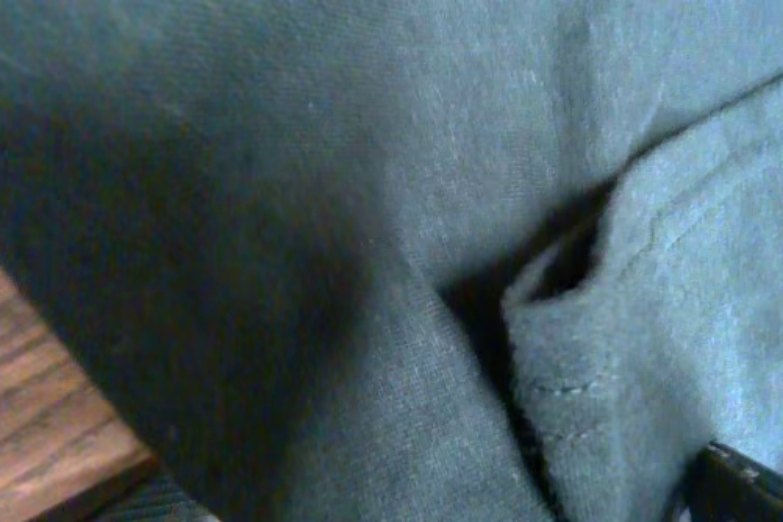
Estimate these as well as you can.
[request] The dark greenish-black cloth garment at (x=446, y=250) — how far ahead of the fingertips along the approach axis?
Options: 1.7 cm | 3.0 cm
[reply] 1.7 cm
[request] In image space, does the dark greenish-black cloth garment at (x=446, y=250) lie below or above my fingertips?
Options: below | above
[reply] above
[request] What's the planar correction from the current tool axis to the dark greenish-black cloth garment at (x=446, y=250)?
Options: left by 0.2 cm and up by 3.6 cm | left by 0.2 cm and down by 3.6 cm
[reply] left by 0.2 cm and up by 3.6 cm
